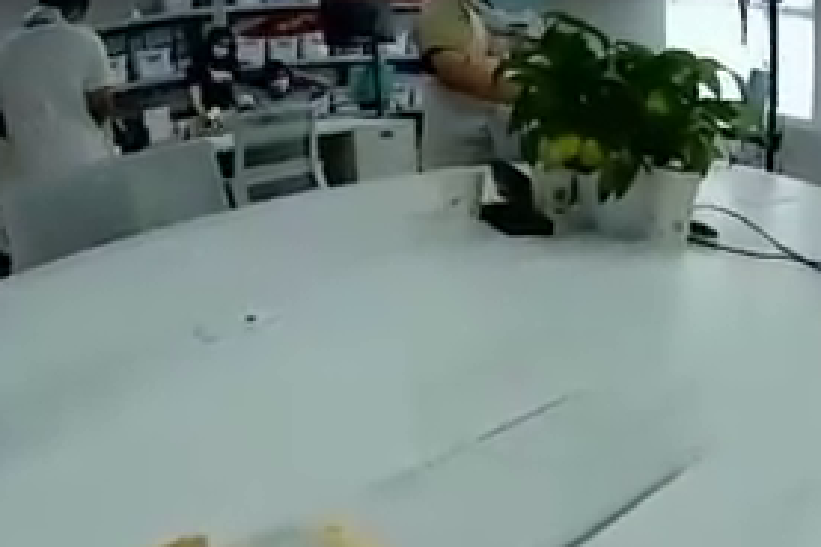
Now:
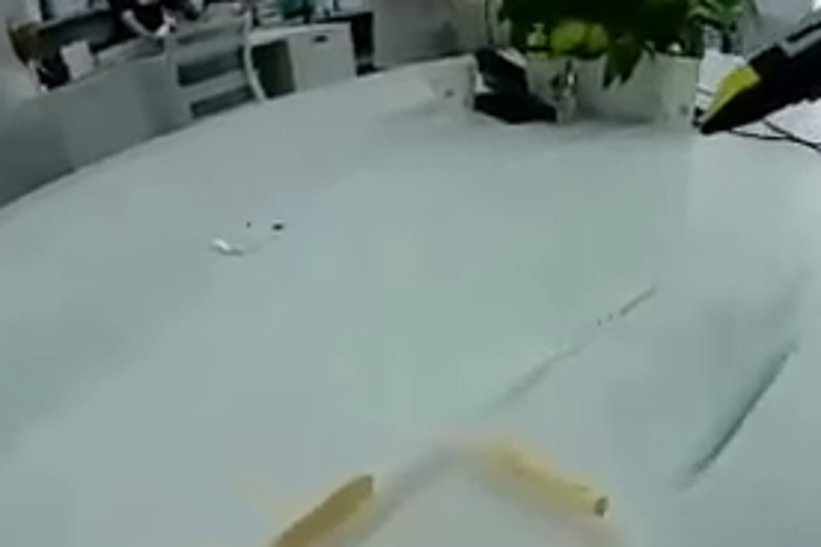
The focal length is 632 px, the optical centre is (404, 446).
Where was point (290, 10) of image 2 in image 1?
[364, 101]
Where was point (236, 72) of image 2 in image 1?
[301, 159]
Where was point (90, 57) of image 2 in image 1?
[170, 124]
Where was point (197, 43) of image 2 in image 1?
[271, 124]
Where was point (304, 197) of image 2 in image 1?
[286, 293]
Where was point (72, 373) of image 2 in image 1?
[44, 424]
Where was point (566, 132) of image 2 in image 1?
[559, 244]
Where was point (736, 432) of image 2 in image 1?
[584, 542]
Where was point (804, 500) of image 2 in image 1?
out of view
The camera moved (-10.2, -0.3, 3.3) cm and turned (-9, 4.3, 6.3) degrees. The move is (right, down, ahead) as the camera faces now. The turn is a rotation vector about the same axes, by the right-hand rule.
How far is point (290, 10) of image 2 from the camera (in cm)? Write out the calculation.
In image 1: (364, 101)
Lens distortion: too large to triangulate
Estimated depth ≈ 388.5 cm
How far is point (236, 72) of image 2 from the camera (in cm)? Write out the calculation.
In image 1: (301, 159)
Lens distortion: too large to triangulate
Estimated depth ≈ 282.0 cm
